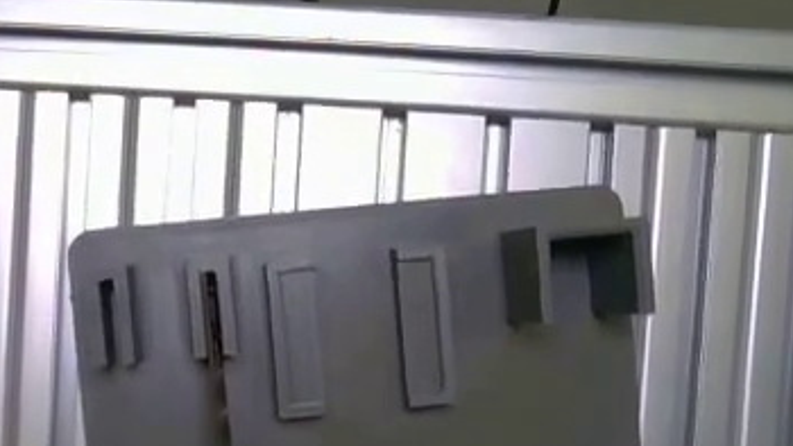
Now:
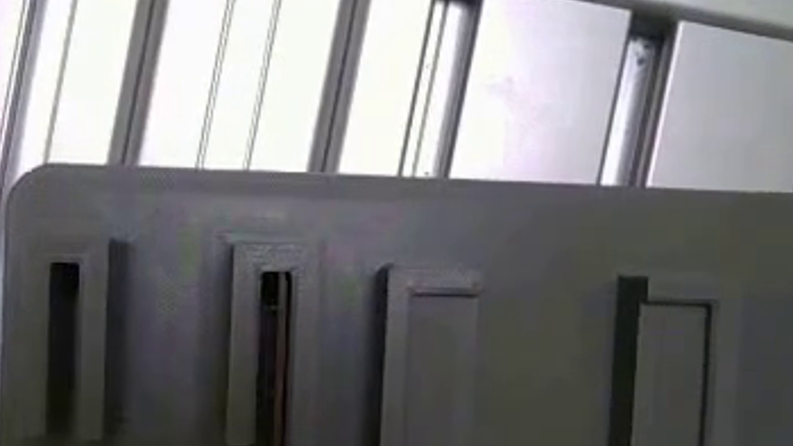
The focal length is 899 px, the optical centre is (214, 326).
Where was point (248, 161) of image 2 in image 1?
[191, 216]
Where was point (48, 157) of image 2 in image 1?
[88, 226]
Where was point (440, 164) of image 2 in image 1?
[292, 203]
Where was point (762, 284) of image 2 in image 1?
[464, 244]
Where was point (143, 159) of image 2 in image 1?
[136, 222]
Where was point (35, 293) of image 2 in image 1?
[92, 300]
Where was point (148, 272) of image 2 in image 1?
[146, 281]
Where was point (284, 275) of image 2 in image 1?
[213, 272]
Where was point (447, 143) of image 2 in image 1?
[294, 192]
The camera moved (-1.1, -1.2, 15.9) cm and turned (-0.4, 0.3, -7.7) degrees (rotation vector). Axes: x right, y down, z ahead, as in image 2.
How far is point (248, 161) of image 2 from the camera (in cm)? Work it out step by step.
Match in image 1: (191, 216)
Lens distortion: small
Corrected for the turn = (191, 216) rotated by (0.4, -0.3, 7.7) degrees = (202, 207)
Parallax in x = 202 - 248 = -46 px
Pixels from centre = 202 - 214 = -12 px
Depth = (focal length · move right - pixels from centre · move ahead) / parallax = (899 · (-1.1) - (-12) · 15.9) / (-46) = (-988.9 - (-190.8)) / (-46) = -798.1 / (-46) = 17.4 cm
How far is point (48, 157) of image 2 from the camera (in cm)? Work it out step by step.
Match in image 1: (88, 226)
Lens distortion: small
Corrected for the turn = (88, 226) rotated by (0.4, -0.3, 7.7) degrees = (98, 203)
Parallax in x = 98 - 48 = 50 px
Pixels from centre = 98 - 214 = -116 px
Depth = (focal length · move right - pixels from centre · move ahead) / parallax = (899 · (-1.1) - (-116) · 15.9) / 50 = (-988.9 - (-1844.4)) / 50 = 855.5 / 50 = 17.1 cm
